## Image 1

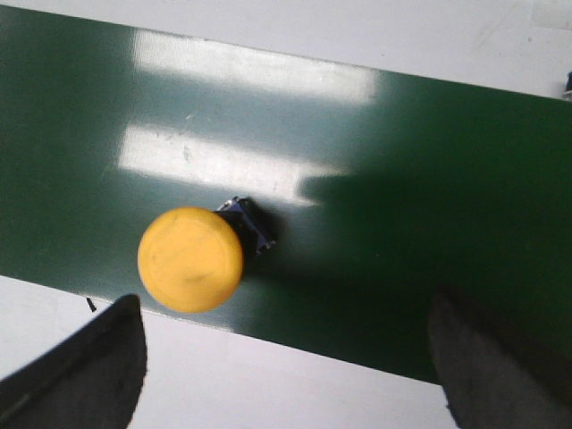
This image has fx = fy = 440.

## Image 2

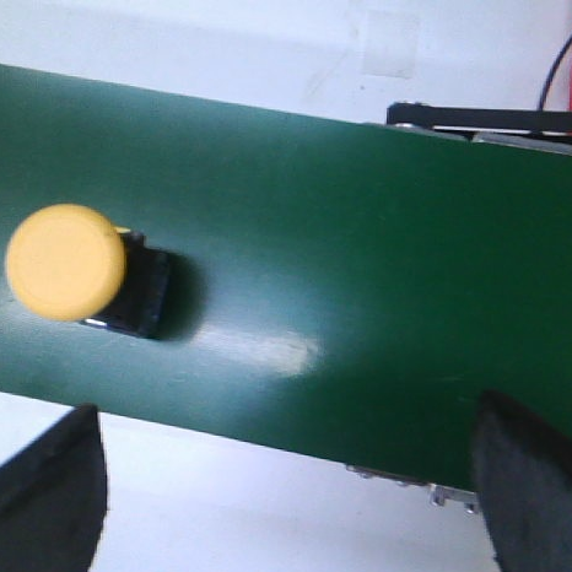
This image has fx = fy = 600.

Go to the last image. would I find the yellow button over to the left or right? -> Left.
